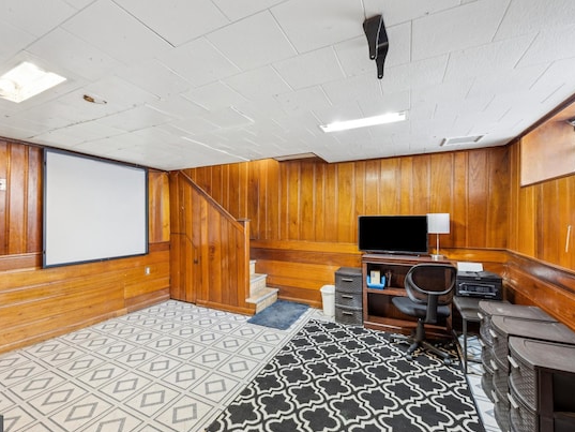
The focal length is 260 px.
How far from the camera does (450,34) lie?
134cm

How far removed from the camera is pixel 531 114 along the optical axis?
243cm

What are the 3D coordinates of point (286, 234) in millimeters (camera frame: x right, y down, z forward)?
(-48, 310, 4663)

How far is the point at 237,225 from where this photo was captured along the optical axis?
4.24m

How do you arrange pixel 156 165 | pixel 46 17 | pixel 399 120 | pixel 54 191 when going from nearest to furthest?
1. pixel 46 17
2. pixel 399 120
3. pixel 54 191
4. pixel 156 165

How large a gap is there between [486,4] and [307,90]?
1.01 m

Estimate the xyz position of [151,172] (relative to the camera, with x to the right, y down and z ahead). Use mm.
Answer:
(-2450, -791, 4561)

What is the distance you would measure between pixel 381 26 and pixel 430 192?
3.09 m

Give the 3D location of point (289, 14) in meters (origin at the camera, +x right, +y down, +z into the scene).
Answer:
(0.00, -0.90, 1.16)

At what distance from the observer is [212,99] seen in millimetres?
1976

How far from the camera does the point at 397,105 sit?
7.22 feet

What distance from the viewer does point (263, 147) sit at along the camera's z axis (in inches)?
134

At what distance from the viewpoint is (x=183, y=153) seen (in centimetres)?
361

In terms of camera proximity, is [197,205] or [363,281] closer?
[363,281]

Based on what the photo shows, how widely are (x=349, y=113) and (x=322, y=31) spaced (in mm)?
1109

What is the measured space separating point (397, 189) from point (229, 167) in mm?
2955

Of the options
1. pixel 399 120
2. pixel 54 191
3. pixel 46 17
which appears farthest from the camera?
pixel 54 191

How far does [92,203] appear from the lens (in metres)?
3.58

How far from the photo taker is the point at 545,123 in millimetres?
2643

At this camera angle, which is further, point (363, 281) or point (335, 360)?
point (363, 281)

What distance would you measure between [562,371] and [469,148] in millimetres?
2821

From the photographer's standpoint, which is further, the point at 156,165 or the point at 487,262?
the point at 156,165

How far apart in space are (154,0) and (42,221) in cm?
334
